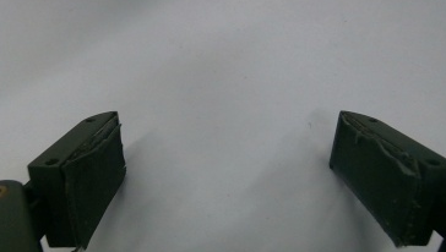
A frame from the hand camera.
From the lens, the bare white tabletop at (209, 56) is about 5.0 inches away.
The vector from the bare white tabletop at (209, 56) to point (73, 66) has a length of 2.6 inches.
Measured from the camera, point (353, 23) sits behind point (38, 199) by 3.1 inches.
Point (59, 191) is at a depth of 2.4 inches.
